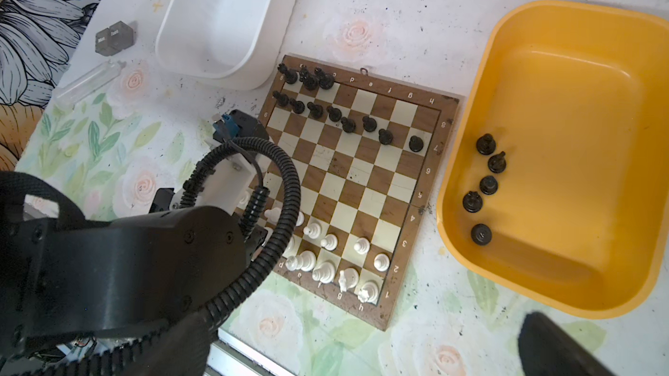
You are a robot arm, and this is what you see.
In a straight line, how far is the yellow plastic tray @ (584, 122) from the fingertips? Roughly is fine.
Answer:
13 inches.
